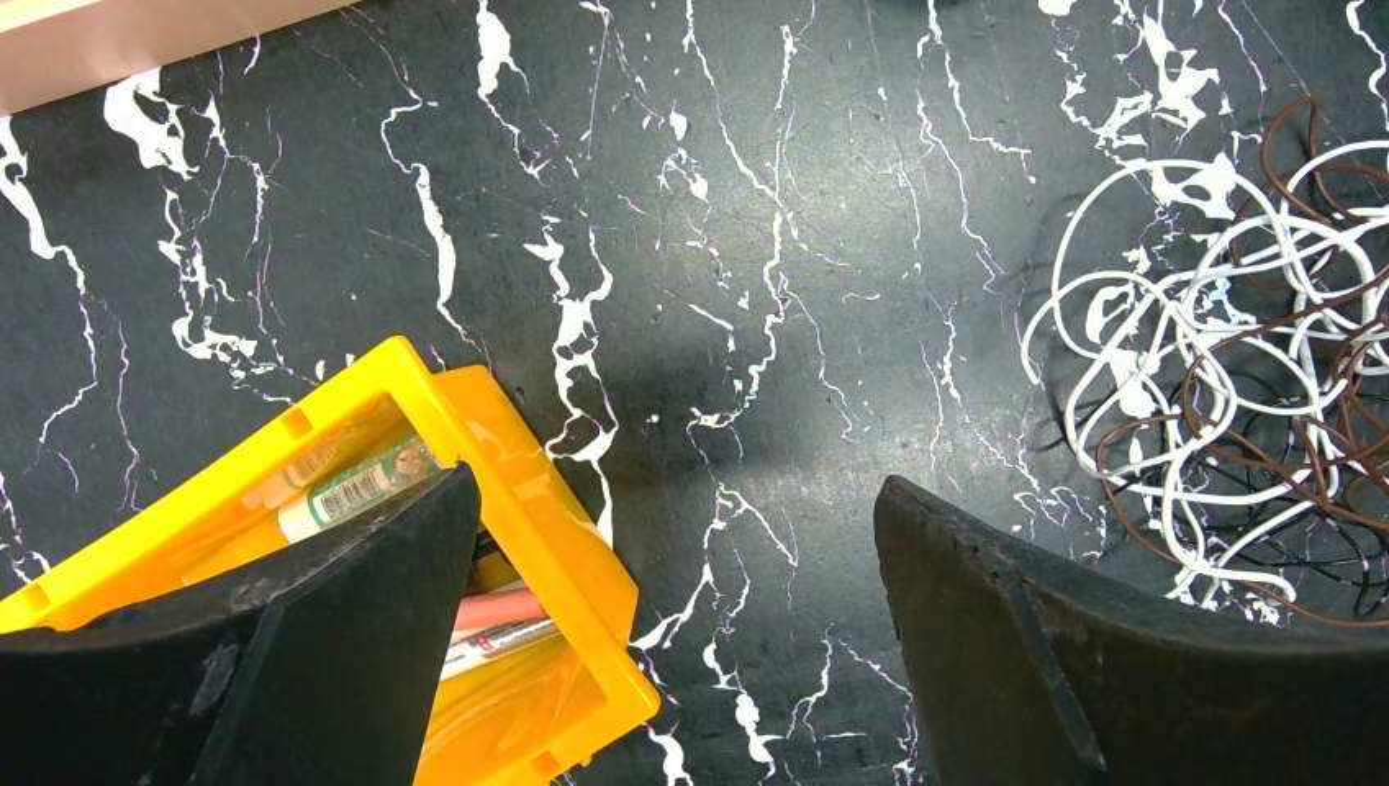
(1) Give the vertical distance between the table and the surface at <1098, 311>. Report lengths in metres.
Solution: 0.000 meters
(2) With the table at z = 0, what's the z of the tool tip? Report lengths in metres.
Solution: 0.105 meters
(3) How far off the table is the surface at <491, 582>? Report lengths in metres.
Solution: 0.017 meters
